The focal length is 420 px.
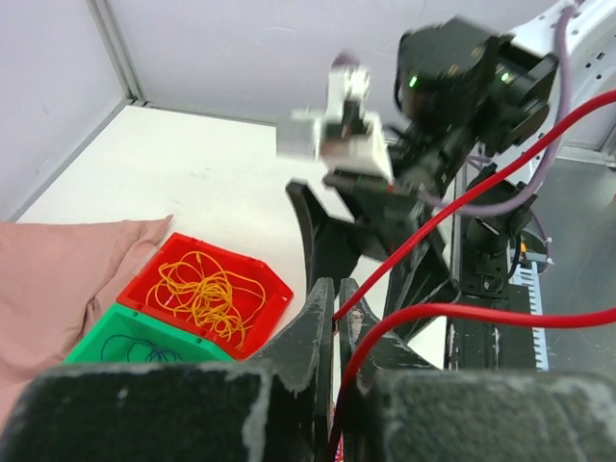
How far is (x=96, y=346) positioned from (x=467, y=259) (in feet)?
1.667

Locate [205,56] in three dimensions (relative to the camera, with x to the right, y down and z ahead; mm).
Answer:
(-208, -358, 870)

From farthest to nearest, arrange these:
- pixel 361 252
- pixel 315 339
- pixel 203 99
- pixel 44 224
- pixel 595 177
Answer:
pixel 203 99 → pixel 595 177 → pixel 44 224 → pixel 361 252 → pixel 315 339

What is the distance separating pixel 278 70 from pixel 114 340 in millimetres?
591

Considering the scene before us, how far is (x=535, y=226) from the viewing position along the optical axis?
663mm

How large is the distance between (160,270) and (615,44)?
1.940 ft

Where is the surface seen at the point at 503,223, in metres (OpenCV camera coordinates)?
(0.283, -0.010, 0.576)

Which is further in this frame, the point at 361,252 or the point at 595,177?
the point at 595,177

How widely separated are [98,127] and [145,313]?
1.775ft

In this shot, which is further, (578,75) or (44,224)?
(44,224)

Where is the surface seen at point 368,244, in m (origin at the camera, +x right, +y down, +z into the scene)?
(0.051, 0.012, 0.345)

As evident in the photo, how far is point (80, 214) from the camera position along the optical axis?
72.0cm

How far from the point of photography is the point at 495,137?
0.332 m

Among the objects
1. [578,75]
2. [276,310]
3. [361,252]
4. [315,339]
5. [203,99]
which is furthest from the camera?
[203,99]

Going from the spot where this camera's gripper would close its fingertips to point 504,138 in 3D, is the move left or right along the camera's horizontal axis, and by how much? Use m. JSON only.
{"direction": "right", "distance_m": 0.150}

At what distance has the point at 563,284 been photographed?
59.1 centimetres

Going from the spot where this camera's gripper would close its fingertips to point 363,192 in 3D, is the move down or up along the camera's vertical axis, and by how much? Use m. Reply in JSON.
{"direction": "up", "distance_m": 0.045}

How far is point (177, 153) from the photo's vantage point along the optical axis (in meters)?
0.815

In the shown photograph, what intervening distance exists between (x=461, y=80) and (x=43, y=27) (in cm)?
76.8

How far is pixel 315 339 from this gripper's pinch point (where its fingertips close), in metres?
0.061

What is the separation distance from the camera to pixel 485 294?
57.7 centimetres

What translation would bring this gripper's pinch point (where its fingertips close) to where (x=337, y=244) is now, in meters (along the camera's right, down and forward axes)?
(0.015, -0.007, 0.203)

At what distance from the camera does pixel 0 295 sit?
60.1cm

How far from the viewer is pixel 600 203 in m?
0.692

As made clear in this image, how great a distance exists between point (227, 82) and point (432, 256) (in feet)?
2.469

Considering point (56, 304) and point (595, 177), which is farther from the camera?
point (595, 177)

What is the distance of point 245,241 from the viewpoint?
66.9 centimetres
